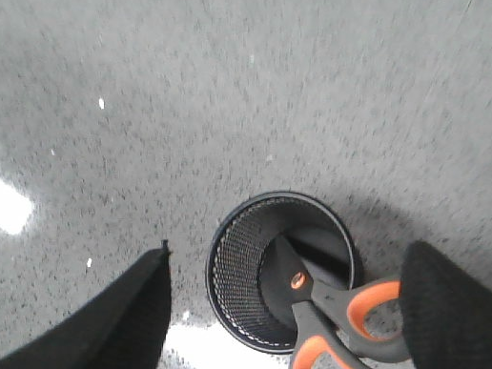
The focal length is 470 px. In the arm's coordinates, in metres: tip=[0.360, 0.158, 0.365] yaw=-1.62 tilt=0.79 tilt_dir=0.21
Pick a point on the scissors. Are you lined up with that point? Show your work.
Scissors: pixel (319, 305)
Spot straight below the gripper: (354, 310)
Error right in the image ≈ -0.017 m
Error up in the image ≈ 0.004 m
Image right, in the arm's axes = (cos(yaw), sin(yaw)) = (cos(-1.62), sin(-1.62)) = (-0.049, -0.999)
Image up, in the arm's axes = (-sin(yaw), cos(yaw)) = (0.999, -0.049)
Move = error right · image right + error up · image up = -0.017 · (-0.049, -0.999) + 0.004 · (0.999, -0.049) = (0.005, 0.017) m
New position = tip + move = (0.360, 0.158) + (0.005, 0.017) = (0.365, 0.175) m
Distance to move = √(0.005² + 0.017²) = 0.018 m
Lined up (within 0.02 m)? 0.018 < 0.02, so yes
